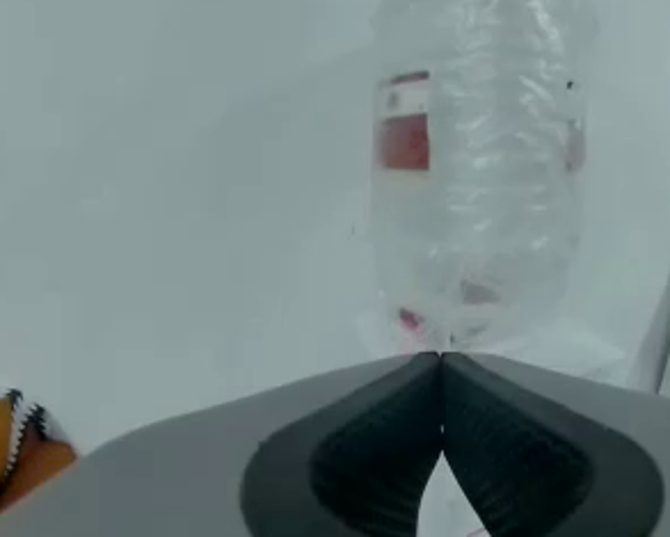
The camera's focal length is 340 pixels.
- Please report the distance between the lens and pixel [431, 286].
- 35.9 centimeters
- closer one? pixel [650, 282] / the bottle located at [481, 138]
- The bottle located at [481, 138]
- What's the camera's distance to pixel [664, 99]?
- 53.8 centimeters
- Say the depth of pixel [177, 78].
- 48.9 centimeters
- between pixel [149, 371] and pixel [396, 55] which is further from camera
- Pixel [149, 371]
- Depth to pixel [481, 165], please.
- 28.4 centimeters
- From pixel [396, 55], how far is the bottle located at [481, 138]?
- 12.8 centimeters
